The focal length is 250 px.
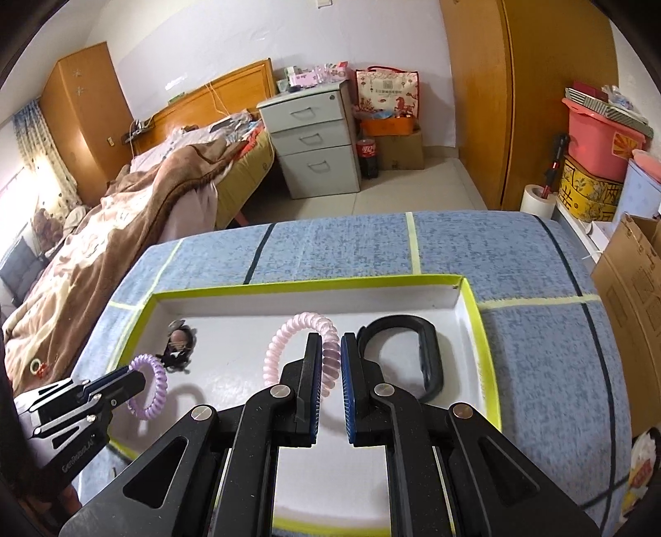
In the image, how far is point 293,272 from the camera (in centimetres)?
22.8

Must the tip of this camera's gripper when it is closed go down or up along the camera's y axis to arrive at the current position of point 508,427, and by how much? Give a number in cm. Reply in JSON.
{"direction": "down", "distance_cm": 5.2}

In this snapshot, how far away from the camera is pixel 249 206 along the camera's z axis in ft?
4.602

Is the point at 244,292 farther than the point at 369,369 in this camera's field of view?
Yes

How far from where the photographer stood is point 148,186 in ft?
3.313

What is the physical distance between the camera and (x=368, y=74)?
1014 millimetres

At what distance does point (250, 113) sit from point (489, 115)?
1.291m

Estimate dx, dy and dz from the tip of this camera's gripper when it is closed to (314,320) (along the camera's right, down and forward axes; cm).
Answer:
(-0.9, -1.2, 1.3)

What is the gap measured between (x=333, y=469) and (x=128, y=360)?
0.638 feet

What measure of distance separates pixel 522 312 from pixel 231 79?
1772 mm

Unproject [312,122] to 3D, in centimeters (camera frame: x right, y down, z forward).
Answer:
(-7.1, -70.0, 99.2)

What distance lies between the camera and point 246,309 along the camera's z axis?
19.9 centimetres

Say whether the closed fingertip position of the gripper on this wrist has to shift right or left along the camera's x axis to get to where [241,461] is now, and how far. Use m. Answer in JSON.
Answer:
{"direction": "left", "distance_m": 0.021}

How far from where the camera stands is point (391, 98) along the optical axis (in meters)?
1.075

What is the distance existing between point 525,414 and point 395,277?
0.127m

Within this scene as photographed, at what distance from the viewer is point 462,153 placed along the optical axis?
1228 mm

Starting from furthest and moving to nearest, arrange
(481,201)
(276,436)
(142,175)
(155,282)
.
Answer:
(142,175) > (481,201) > (155,282) > (276,436)

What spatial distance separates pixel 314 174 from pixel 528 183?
38.82 inches

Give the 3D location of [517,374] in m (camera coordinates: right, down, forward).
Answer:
(0.122, 0.062, 0.122)

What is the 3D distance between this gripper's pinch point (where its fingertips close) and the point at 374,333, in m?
0.043

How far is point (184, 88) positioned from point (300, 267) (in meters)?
1.990

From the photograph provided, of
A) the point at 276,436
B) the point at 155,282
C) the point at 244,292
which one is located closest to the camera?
the point at 276,436

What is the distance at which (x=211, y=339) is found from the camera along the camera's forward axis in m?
0.196

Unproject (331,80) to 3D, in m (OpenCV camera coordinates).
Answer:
(0.012, -1.028, 1.034)

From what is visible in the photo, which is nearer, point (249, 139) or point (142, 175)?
point (249, 139)

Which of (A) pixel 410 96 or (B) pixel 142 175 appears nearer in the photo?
(A) pixel 410 96

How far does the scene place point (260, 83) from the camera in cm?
114.5
